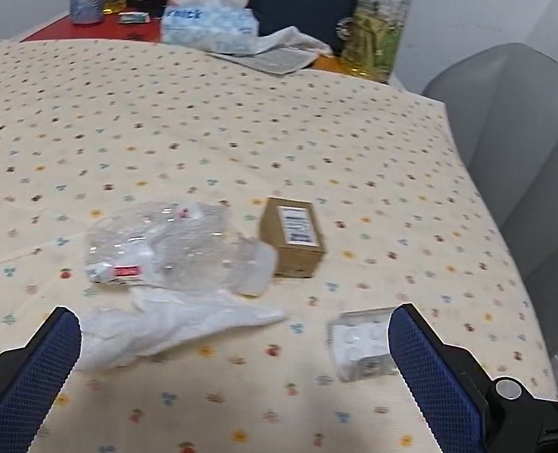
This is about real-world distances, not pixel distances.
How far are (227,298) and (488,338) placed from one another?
184 millimetres

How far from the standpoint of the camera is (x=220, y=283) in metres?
0.210

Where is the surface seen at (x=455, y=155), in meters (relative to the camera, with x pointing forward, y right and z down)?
(0.446, 0.222, -0.084)

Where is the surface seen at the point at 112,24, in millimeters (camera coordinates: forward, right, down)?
(582, -292, -362)

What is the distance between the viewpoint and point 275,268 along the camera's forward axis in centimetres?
23.4

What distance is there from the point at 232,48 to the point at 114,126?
254 millimetres

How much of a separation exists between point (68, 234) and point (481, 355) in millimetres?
285

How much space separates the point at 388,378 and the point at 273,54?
0.503m

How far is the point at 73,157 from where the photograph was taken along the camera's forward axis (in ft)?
0.932

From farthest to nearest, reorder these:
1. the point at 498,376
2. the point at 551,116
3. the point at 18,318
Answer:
the point at 551,116, the point at 498,376, the point at 18,318

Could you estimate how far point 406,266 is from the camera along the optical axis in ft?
0.905

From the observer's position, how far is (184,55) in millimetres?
474

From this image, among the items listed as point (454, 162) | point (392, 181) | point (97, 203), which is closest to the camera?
point (97, 203)

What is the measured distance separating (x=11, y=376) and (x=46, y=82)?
1.381 feet

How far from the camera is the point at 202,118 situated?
0.368 m

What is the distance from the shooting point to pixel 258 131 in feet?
1.217

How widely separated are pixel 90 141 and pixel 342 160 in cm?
23.3

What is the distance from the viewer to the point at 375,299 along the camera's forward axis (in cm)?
24.7

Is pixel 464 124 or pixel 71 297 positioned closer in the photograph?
pixel 71 297

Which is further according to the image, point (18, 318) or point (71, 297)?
point (71, 297)

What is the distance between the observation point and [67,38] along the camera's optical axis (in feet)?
1.663

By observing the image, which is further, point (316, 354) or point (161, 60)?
point (161, 60)

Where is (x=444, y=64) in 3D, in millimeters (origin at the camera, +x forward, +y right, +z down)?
(962, 481, -445)
